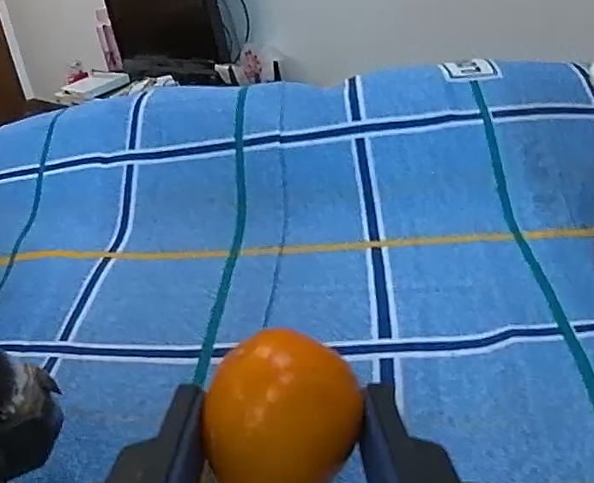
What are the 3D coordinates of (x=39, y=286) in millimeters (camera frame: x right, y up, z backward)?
(-153, -25, -287)

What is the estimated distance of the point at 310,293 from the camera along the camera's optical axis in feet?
0.815

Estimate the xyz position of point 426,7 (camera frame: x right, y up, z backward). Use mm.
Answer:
(336, 608, -1242)

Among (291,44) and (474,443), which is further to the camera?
(291,44)

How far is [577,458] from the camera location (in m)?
0.143

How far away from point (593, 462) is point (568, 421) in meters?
0.019

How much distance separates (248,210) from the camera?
1.030ft

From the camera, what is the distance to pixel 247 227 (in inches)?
12.05

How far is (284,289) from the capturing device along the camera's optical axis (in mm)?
254

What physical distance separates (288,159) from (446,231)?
0.104 meters

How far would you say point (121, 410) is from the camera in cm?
20.1

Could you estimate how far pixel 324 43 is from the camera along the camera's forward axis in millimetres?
1558

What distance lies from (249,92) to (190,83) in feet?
5.200

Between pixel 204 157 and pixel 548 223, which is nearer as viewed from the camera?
pixel 548 223

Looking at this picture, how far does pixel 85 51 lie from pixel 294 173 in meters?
3.015

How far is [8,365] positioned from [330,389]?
110 mm

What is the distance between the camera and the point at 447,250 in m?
0.260

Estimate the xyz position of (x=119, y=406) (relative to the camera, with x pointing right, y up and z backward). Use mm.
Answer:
(-73, -68, -202)

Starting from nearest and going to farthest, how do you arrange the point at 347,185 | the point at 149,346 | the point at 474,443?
the point at 474,443 → the point at 149,346 → the point at 347,185

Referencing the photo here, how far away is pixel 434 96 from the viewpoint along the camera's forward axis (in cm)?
30.5

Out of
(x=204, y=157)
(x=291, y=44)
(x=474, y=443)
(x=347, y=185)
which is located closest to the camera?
(x=474, y=443)

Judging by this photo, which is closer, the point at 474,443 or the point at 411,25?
the point at 474,443

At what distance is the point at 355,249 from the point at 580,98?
0.174m
